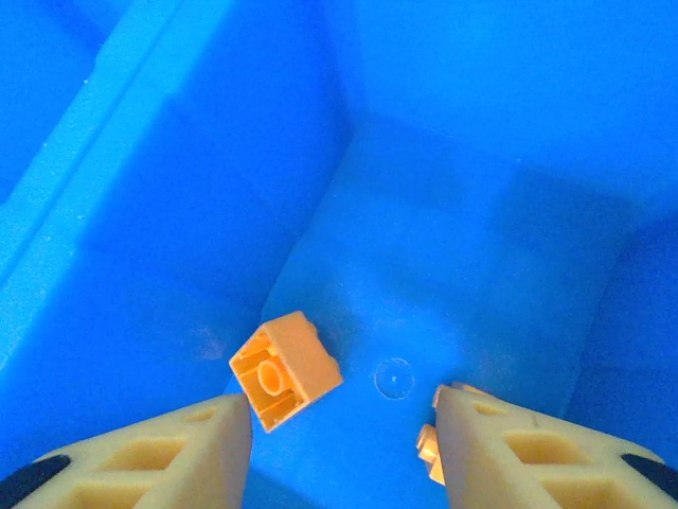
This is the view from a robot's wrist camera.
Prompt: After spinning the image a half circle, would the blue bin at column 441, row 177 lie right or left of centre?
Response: left

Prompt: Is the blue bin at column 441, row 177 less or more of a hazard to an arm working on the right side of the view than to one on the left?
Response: more

